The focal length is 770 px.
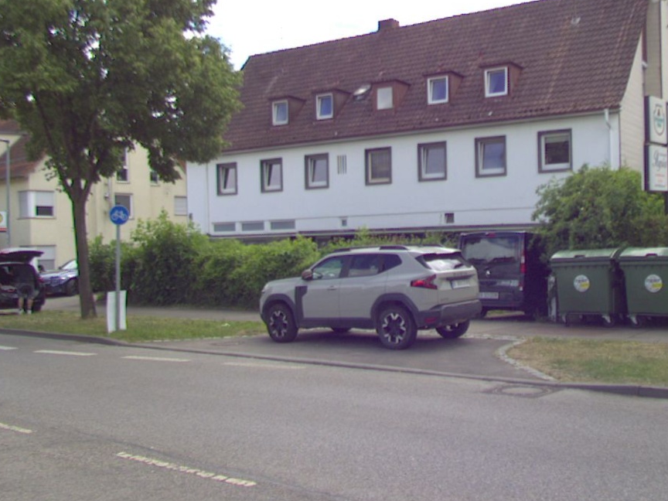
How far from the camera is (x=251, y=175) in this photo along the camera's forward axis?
3502cm

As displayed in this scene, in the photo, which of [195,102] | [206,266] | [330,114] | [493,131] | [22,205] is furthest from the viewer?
[22,205]

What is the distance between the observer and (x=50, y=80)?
16.3 metres

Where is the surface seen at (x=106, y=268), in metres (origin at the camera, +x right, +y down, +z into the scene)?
(-7.54, 0.60, 26.59)

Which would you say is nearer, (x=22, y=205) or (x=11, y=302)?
(x=11, y=302)

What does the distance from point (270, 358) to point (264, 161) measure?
22.8m

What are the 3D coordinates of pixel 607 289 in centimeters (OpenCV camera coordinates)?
(505, 70, 1383)

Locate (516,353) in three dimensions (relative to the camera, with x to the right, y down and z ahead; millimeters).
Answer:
(2865, 1563, 11858)

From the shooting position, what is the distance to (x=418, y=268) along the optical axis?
12.1m

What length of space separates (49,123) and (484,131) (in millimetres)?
15035

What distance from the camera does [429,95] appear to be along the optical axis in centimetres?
3028

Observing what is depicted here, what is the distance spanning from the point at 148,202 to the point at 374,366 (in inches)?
1444

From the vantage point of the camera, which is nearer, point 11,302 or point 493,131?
point 11,302

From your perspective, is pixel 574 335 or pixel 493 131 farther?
pixel 493 131

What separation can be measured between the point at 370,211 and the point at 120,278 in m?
10.3

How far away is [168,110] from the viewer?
18578mm

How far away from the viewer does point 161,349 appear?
14.2 m

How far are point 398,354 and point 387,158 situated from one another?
63.7ft

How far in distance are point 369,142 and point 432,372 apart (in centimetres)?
2173

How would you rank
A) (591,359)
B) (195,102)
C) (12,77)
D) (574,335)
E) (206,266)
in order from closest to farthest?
(591,359) < (574,335) < (12,77) < (195,102) < (206,266)

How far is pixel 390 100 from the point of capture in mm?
33693

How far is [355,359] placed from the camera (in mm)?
11609

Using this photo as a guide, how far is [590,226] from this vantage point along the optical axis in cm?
1466
